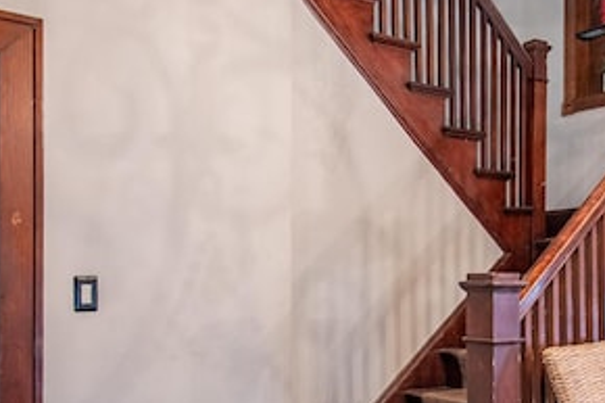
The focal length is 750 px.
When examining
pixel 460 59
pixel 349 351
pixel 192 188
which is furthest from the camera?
pixel 460 59

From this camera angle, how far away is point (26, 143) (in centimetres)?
257

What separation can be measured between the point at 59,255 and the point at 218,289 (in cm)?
60

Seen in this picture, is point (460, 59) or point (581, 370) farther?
point (460, 59)

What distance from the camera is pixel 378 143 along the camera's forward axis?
368 centimetres

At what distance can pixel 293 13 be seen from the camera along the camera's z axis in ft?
11.4

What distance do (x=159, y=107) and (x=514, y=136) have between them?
2236 mm

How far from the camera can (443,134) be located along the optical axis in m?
3.91

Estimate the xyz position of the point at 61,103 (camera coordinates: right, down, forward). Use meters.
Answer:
(-0.81, -0.32, 2.65)

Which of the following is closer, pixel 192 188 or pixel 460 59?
pixel 192 188

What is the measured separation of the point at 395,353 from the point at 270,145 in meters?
1.27

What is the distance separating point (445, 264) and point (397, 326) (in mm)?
460

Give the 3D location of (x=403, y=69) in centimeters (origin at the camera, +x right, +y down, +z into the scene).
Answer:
(51, -65, 382)

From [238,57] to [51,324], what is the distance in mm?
1247

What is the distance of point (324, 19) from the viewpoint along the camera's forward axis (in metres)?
3.57

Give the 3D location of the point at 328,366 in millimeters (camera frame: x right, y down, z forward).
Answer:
(124, 769, 3413)

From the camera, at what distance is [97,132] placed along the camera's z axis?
2705 mm

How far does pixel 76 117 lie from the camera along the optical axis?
2.67 meters

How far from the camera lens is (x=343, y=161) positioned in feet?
11.7

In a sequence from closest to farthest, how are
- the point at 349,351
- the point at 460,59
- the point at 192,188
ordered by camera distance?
the point at 192,188, the point at 349,351, the point at 460,59

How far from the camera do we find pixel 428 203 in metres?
3.83

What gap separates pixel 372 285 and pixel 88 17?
172 centimetres

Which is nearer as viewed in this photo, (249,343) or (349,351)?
(249,343)
